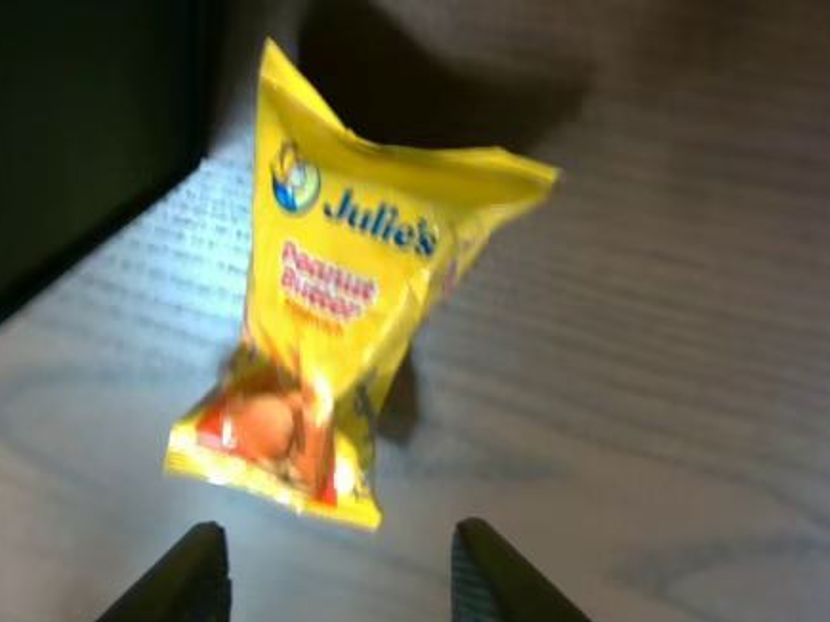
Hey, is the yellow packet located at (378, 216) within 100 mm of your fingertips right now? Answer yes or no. yes
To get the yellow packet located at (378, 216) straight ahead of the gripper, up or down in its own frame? up
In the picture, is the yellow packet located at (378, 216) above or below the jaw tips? above
